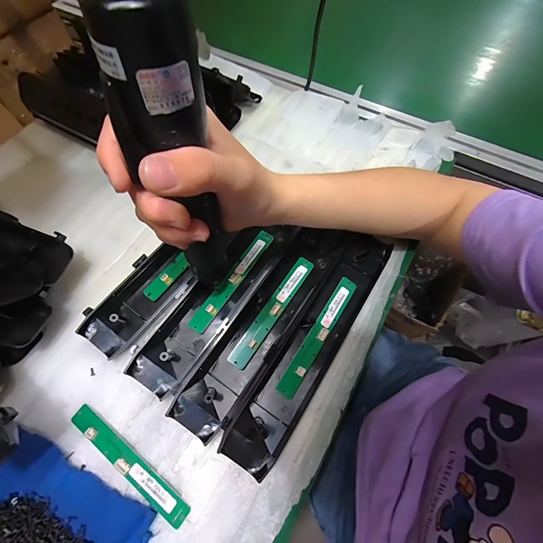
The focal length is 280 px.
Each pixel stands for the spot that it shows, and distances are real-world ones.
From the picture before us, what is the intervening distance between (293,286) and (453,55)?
0.95 m

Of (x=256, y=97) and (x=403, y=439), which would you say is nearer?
(x=403, y=439)

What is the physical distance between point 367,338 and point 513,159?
0.34 meters

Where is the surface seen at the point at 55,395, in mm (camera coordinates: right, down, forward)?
(-214, 123, 279)

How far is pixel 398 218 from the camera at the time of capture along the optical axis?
0.892ft

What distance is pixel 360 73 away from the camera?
1117 mm

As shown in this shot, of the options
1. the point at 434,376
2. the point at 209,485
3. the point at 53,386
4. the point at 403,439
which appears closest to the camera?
the point at 209,485

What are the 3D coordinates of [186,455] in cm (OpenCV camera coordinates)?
(-7.8, 16.9, 25.8)

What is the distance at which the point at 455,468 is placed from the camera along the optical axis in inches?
9.48

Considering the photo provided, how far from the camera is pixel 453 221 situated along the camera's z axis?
0.934ft

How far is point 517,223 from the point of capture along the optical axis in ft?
0.76

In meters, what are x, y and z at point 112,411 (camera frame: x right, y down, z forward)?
(-0.154, 0.136, 0.274)

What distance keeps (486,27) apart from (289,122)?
23.90 inches

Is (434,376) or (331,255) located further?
(434,376)

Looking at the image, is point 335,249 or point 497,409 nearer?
point 497,409

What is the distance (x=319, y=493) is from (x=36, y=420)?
0.37 meters

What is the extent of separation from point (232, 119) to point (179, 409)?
38.5 centimetres

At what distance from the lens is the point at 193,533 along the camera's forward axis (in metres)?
0.24

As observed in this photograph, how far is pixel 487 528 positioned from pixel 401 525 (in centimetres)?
13.4

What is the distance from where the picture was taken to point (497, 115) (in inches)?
37.46

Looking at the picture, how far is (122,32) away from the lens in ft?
0.31

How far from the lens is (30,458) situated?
254 mm

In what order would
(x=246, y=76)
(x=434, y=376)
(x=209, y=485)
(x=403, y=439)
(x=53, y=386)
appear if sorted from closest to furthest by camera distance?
(x=209, y=485)
(x=53, y=386)
(x=403, y=439)
(x=434, y=376)
(x=246, y=76)
